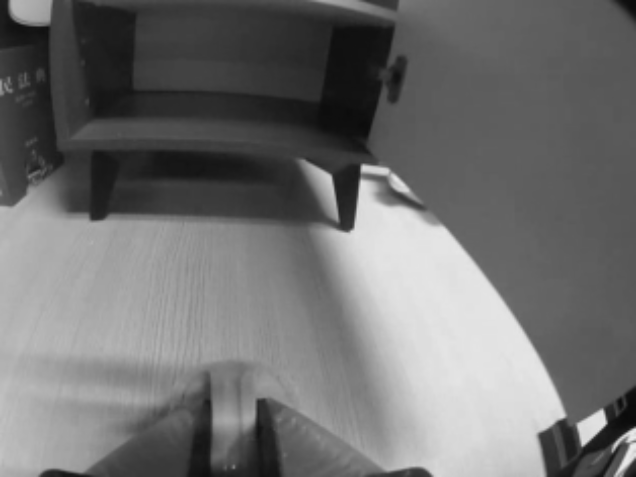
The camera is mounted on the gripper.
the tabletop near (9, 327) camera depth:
18 centimetres
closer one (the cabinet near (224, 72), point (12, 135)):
Point (12, 135)
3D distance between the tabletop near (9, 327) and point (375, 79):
49 centimetres
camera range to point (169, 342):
24 centimetres
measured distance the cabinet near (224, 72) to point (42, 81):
31 centimetres
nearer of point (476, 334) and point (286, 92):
Point (476, 334)
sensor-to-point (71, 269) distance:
26 centimetres
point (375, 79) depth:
35 centimetres
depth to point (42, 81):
31 centimetres
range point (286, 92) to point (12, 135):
46 centimetres
